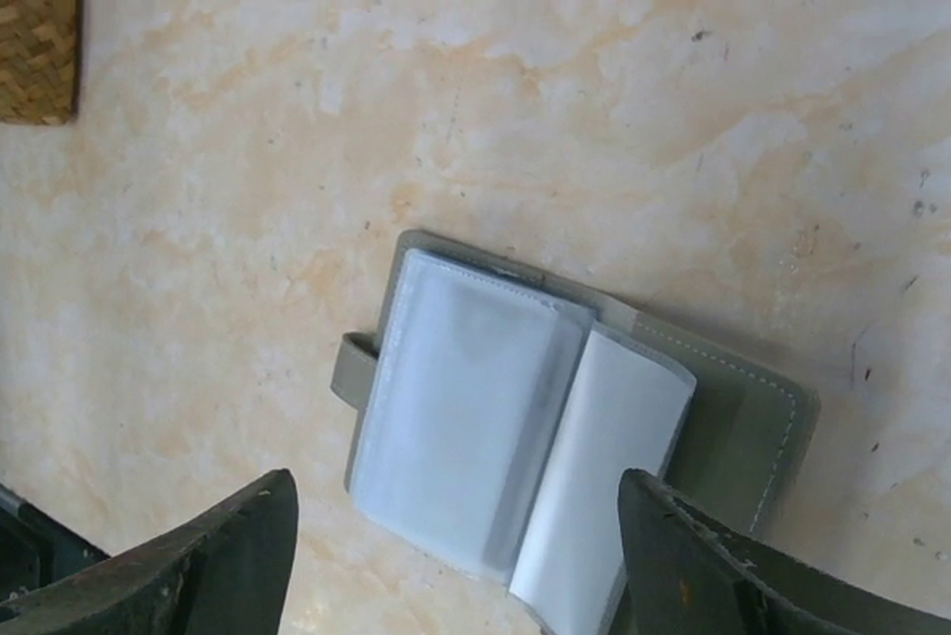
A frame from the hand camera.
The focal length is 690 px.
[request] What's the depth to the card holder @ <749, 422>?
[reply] I'd say 15.4 centimetres.
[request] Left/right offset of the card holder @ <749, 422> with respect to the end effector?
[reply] Close to 6.6 centimetres to the right.
